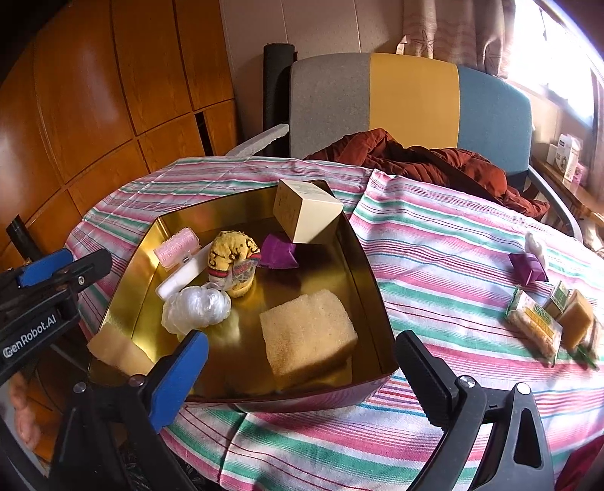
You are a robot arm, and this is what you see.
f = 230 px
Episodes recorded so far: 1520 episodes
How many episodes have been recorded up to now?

1520 episodes

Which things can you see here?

I can see a gold tray, a sponge, a cream box, a pink roll, a white plastic bundle, purple items, small packets, a striped cloth, a seat and robot arms.

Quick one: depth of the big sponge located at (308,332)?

~16.4 centimeters

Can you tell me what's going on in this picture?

Black robot gripper arms reach toward a table with a striped cloth, where a shiny gold tray holds an assortment of small items.

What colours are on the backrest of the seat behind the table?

The backrest is grey, yellow and blue.

